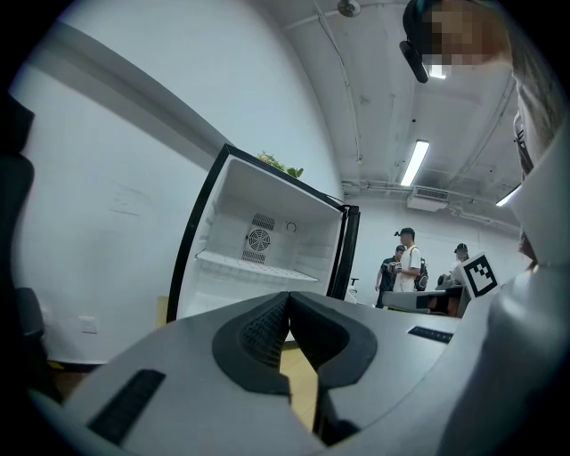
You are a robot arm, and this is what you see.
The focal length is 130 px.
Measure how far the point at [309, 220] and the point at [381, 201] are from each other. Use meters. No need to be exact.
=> 3.49 meters
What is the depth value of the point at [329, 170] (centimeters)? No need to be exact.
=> 215 centimeters
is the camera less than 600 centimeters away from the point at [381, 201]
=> yes
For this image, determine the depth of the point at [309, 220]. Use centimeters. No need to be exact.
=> 54 centimeters
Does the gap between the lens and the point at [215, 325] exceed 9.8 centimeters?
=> no
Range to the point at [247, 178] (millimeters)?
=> 343 millimeters
